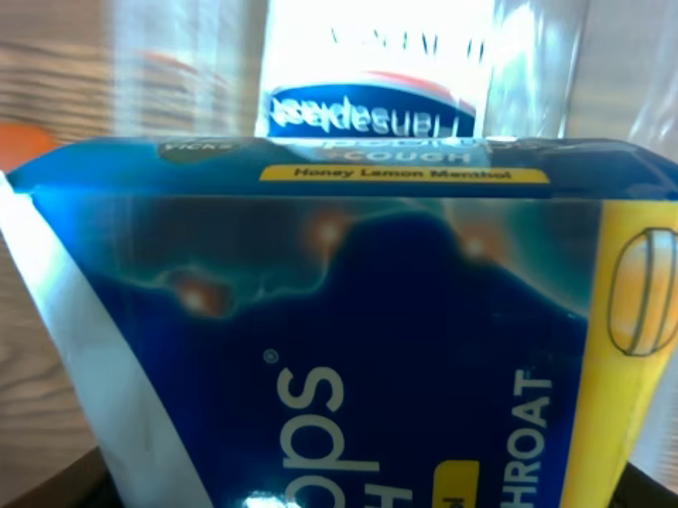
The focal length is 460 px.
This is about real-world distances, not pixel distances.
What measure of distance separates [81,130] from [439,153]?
0.727 feet

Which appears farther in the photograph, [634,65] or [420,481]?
[634,65]

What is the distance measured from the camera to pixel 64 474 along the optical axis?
6.2 centimetres

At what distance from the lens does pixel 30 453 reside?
27.5 cm

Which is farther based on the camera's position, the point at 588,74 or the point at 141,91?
the point at 141,91

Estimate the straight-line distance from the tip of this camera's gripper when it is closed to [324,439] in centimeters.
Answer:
3.8

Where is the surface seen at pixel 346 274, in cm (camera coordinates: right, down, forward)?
(0.1, 0.2, 5.1)

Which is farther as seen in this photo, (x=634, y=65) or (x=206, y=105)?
(x=206, y=105)

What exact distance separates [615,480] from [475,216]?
39mm

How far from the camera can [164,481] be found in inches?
2.45

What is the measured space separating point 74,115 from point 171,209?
21.6 cm

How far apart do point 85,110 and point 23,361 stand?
14.7 cm

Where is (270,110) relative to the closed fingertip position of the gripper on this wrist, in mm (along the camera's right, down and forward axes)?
(-25, -82, 59)

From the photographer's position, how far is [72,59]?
220 millimetres

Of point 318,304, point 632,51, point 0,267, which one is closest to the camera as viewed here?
point 318,304

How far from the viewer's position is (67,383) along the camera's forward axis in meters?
0.258

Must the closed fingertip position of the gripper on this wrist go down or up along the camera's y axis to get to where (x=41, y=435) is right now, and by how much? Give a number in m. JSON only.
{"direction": "down", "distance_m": 0.071}

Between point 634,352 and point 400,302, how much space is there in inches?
1.10

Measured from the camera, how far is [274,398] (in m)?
0.057

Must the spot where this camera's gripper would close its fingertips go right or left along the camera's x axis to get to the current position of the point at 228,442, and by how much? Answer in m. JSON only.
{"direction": "left", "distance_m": 0.017}

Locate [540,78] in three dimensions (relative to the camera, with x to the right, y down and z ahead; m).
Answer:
(0.080, -0.070, 0.178)

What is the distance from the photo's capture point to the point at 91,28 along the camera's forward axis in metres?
0.215

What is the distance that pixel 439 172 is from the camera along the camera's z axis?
2.13 inches

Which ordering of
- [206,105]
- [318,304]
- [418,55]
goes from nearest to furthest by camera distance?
[318,304], [418,55], [206,105]

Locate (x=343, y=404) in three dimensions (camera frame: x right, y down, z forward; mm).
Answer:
(1, 19, 57)

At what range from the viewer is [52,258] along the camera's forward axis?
0.055 m
